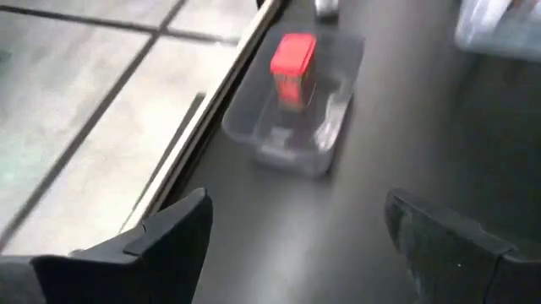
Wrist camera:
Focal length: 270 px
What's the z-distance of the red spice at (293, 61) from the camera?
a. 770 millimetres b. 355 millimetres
b.
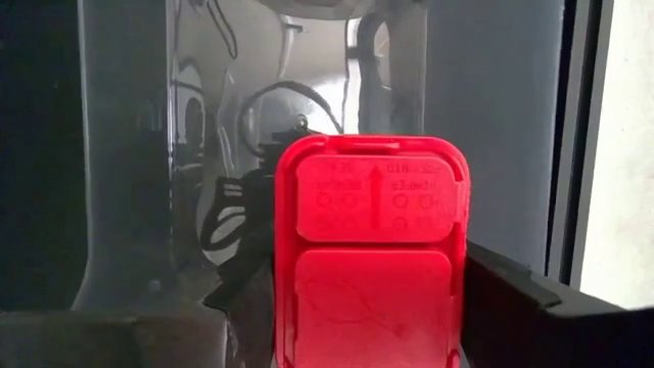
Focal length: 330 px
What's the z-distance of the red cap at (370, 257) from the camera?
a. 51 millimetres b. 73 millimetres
b.
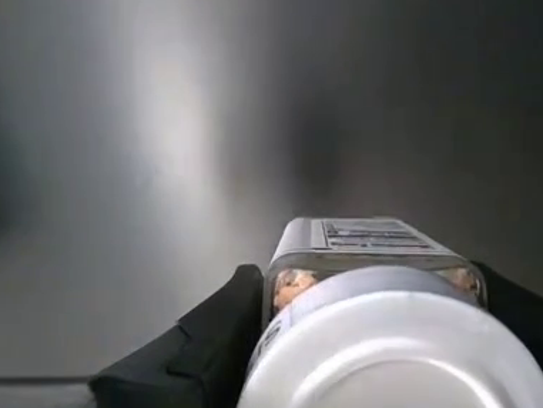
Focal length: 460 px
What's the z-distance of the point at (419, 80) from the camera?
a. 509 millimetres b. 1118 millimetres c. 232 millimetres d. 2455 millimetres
c.
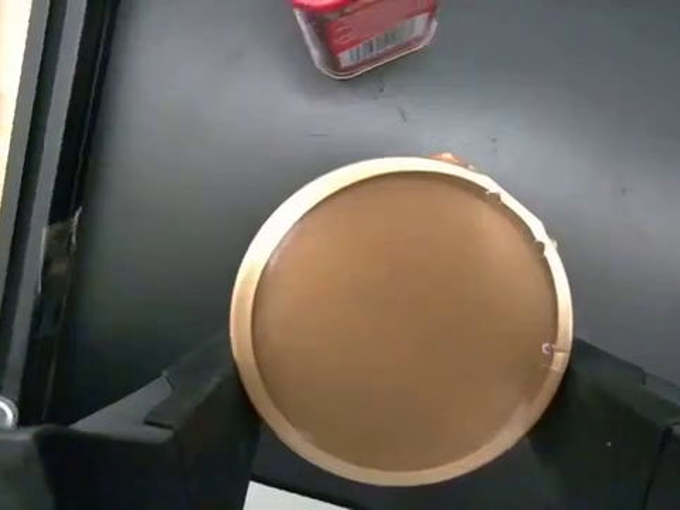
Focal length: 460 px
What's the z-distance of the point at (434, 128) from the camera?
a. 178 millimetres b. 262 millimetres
a.
